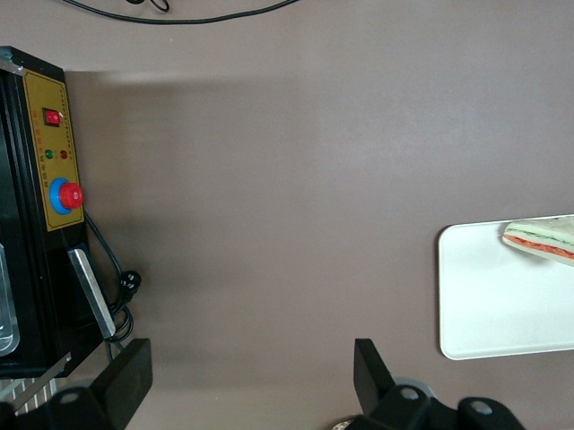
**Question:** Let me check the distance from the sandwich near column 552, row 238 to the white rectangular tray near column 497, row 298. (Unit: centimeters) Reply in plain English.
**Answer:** It's about 15.9cm.

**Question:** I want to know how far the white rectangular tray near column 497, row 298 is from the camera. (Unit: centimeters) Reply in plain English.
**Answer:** Roughly 62.9cm.

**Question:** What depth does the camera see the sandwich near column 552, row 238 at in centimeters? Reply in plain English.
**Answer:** Around 52.1cm.

